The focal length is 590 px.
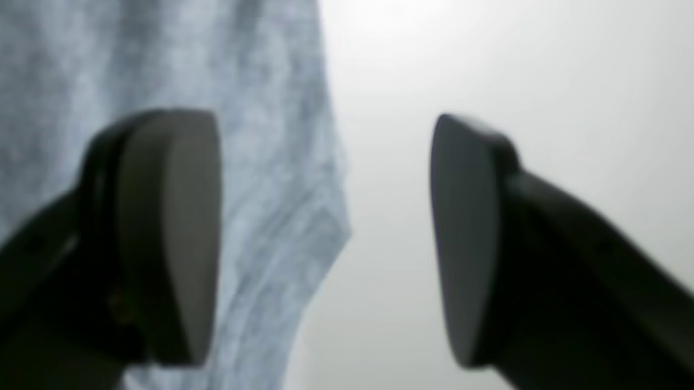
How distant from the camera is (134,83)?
195 millimetres

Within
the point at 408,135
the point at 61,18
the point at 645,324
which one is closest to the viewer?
the point at 645,324

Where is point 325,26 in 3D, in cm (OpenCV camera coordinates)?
(-0.9, -6.6, 23.1)

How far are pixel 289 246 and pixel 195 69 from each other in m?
0.07

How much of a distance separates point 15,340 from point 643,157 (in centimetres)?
33.1

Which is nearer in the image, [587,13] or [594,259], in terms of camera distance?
[594,259]

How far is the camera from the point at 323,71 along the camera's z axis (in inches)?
9.09

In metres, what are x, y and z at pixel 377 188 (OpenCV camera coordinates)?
(0.012, -0.003, 0.247)

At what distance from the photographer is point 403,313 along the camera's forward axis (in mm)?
259

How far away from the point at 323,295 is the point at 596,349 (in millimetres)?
172

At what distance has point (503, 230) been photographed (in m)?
0.09

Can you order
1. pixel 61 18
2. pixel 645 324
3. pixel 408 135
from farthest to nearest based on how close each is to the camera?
pixel 408 135 → pixel 61 18 → pixel 645 324

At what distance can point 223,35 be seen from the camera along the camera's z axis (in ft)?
0.69

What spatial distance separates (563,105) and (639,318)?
0.828 ft

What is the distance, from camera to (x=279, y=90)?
22.2cm

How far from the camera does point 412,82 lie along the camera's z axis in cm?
25.3

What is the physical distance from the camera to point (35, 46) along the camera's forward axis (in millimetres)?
177

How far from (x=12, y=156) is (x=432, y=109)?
0.16 metres

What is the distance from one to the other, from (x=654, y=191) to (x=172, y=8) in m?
0.27

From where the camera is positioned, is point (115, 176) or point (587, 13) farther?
point (587, 13)

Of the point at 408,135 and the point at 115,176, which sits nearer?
the point at 115,176

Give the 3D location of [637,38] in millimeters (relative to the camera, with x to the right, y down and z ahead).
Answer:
(154, -83, 320)

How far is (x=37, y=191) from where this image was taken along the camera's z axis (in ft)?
0.59
